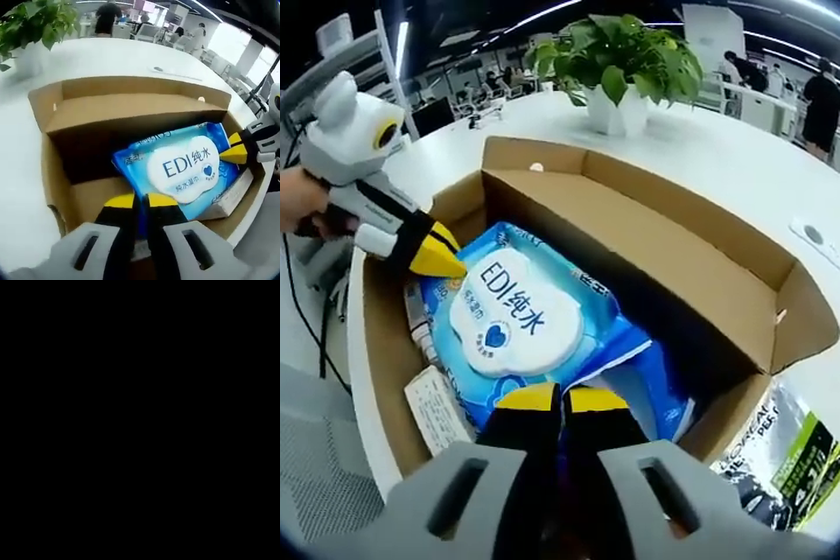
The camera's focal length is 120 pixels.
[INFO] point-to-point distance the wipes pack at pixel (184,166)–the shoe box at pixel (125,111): 9.0 cm.
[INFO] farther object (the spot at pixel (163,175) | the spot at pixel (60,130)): The spot at pixel (163,175).
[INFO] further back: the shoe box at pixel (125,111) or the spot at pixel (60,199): The shoe box at pixel (125,111).
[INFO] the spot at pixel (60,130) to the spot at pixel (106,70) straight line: 32.1 cm.
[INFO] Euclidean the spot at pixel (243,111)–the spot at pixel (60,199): 78.3 cm.
